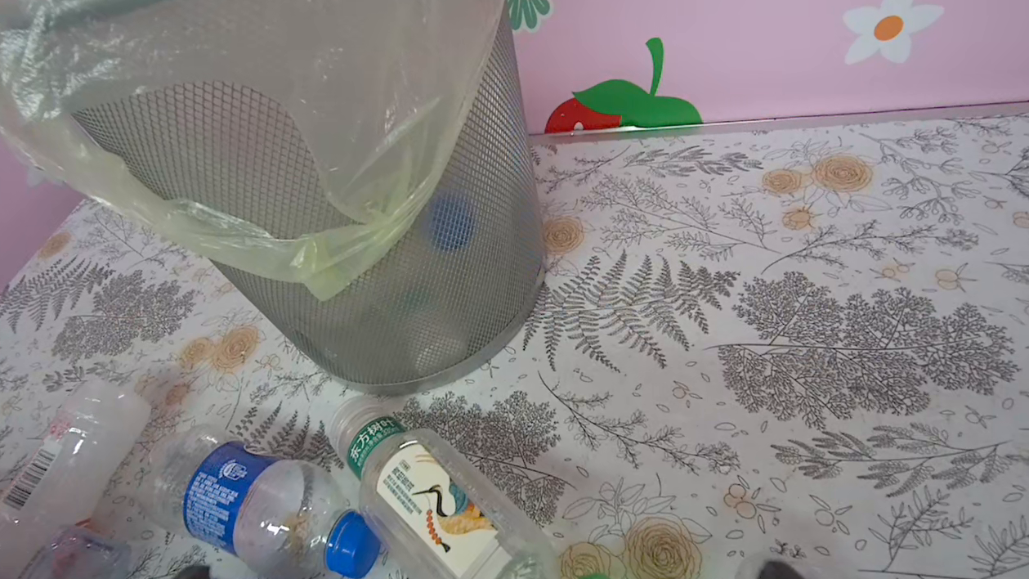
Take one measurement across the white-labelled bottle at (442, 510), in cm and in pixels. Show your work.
True span ≈ 5.8 cm
Edges: (391, 552), (485, 477)
Span in pixels = √((485 − 391)² + (552 − 477)²) = 120 px
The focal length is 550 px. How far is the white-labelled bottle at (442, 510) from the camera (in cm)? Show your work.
Distance from the camera = focal length × true span / span in pixels = 550 × 5.8 / 120 = 26.6 cm
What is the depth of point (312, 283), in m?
0.275
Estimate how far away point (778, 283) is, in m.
0.375
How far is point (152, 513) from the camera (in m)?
0.392
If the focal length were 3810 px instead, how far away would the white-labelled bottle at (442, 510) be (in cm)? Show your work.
Distance from the camera = focal length × true span / span in pixels = 3810 × 5.8 / 120 = 184.2 cm
